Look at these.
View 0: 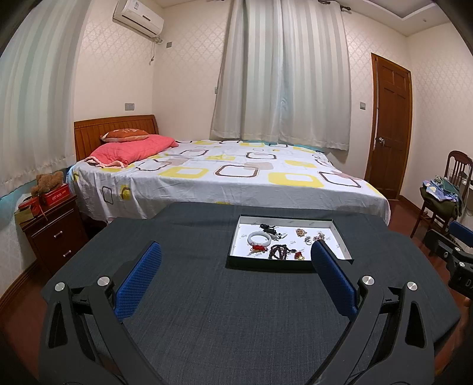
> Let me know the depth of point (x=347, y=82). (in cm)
159.5 centimeters.
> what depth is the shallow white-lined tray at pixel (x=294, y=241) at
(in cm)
51.5 centimeters.
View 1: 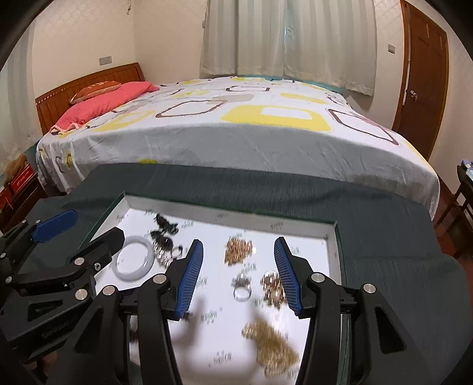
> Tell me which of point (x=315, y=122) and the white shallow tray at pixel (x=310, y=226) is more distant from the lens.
Point (x=315, y=122).
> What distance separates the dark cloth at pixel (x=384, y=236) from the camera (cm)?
22.5 centimeters.
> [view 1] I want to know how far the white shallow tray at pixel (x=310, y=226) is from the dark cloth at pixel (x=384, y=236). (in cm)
15.4 centimeters.
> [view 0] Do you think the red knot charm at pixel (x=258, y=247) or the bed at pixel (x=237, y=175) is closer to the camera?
The red knot charm.
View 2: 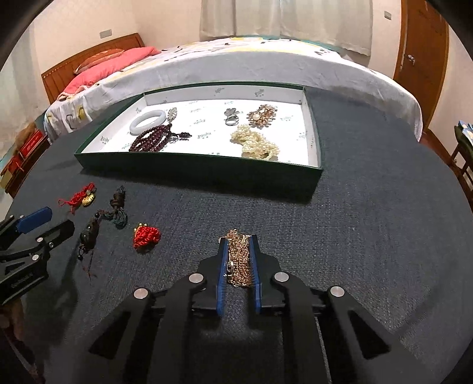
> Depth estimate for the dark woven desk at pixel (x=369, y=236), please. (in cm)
12.5 centimeters.
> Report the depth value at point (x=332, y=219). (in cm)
13.9 centimeters.
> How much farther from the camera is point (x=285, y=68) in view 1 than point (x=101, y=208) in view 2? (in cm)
110.7 centimeters.
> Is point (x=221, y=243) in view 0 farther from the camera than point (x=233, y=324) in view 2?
Yes.
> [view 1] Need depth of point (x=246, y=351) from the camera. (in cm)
12.8 centimeters.
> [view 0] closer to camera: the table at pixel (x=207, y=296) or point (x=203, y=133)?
The table at pixel (x=207, y=296).
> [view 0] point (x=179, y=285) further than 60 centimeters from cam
No.
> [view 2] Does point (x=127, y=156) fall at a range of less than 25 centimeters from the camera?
Yes.
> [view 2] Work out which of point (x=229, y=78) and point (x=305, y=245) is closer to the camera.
Point (x=305, y=245).
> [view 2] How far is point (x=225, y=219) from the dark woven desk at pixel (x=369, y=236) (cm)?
12.8 centimeters.
